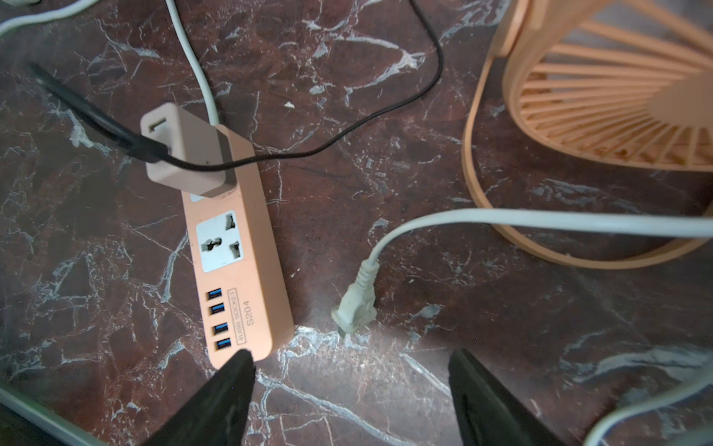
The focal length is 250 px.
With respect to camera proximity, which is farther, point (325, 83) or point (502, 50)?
point (325, 83)

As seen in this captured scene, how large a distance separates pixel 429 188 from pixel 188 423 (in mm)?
162

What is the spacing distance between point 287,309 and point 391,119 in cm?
15.3

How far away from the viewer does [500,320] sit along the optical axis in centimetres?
15.6

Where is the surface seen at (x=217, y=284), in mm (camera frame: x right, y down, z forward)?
(-92, 42, 172)

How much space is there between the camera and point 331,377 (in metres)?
0.177

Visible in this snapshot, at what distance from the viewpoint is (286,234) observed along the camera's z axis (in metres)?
0.198

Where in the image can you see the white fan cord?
(540, 220)

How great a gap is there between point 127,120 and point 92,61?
9.5 centimetres

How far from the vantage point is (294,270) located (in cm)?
19.2

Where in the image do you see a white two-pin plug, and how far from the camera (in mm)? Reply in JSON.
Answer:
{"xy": [357, 305], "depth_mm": 149}

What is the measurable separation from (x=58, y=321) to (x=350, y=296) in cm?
30.8

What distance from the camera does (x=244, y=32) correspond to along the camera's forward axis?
9.07 inches

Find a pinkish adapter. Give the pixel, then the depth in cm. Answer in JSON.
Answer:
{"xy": [185, 151], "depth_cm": 13.9}

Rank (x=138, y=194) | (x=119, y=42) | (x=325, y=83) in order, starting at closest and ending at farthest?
(x=325, y=83), (x=138, y=194), (x=119, y=42)

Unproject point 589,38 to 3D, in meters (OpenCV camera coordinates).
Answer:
(0.077, -0.054, 0.080)

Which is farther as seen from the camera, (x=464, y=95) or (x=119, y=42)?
(x=119, y=42)

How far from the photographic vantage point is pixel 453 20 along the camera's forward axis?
184mm

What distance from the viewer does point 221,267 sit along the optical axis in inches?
6.81

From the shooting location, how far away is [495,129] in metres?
0.168
